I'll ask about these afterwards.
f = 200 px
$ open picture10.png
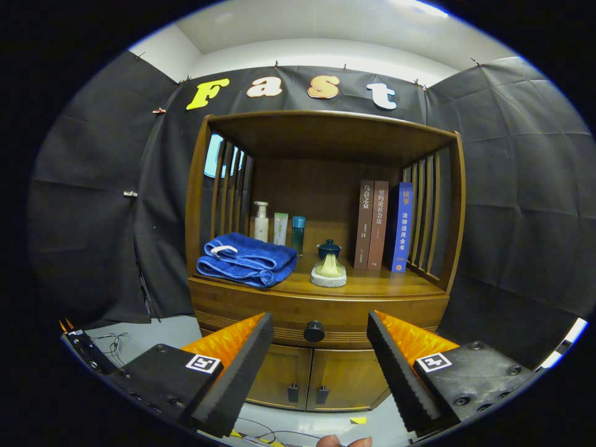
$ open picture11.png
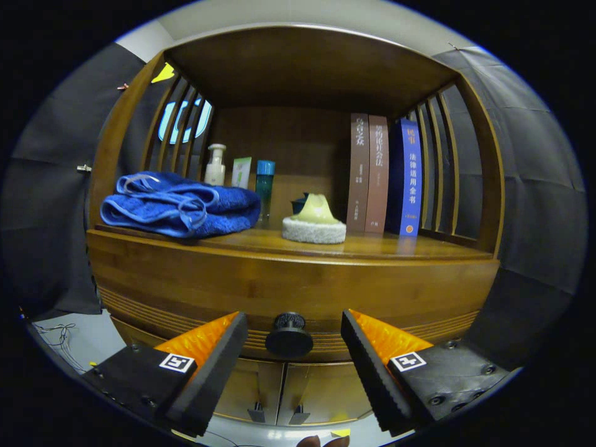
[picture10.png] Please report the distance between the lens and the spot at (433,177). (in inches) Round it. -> 16
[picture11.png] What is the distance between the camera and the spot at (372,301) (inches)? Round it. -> 7
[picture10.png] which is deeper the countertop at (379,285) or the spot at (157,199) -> spot at (157,199)
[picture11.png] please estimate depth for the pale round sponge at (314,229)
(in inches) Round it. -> 8
